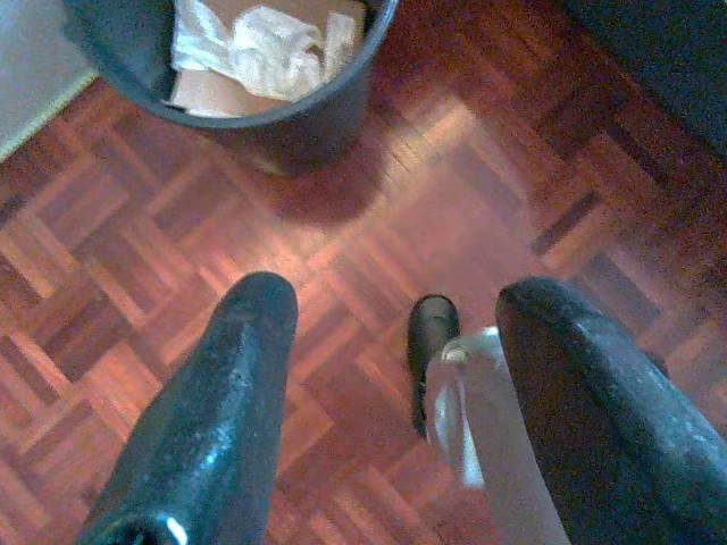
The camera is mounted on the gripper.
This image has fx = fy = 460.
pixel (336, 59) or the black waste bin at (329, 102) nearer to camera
the black waste bin at (329, 102)
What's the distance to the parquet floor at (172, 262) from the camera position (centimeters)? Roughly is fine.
67 centimeters
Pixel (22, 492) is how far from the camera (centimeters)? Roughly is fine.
67 centimeters
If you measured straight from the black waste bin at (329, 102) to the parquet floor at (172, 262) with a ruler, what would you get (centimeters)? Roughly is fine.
39 centimeters
